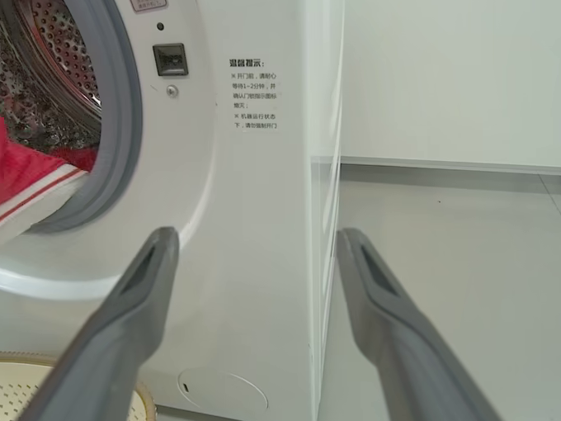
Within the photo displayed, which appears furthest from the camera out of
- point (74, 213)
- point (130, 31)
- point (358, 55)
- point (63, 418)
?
point (358, 55)

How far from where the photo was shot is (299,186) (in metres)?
0.29

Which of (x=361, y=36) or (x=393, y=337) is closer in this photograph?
(x=393, y=337)

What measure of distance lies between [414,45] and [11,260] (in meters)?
0.75

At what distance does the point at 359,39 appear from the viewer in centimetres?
80.4

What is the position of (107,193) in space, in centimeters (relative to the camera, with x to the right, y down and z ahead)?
(-15.0, -1.6, 34.2)

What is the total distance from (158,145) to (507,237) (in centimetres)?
75.6

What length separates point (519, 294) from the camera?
0.71 m

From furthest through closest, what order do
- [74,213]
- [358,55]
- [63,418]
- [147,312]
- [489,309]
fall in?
[358,55] → [489,309] → [74,213] → [147,312] → [63,418]

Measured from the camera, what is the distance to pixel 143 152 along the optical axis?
317 mm

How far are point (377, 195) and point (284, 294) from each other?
66.6 cm

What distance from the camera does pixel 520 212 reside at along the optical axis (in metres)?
0.90

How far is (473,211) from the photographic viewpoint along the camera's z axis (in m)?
0.91

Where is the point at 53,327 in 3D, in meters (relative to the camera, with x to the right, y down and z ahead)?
(-0.265, 0.135, 0.443)

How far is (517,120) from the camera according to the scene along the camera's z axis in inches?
33.19

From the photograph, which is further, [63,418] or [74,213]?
[74,213]

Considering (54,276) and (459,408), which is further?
(54,276)

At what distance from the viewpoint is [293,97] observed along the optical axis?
0.845ft

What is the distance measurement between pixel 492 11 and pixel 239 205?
0.68m

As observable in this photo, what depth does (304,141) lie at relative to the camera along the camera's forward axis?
273mm

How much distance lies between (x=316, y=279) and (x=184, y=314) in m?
0.14

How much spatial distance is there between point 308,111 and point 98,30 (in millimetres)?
149

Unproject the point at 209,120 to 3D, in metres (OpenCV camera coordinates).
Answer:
(-0.052, -0.065, 0.292)
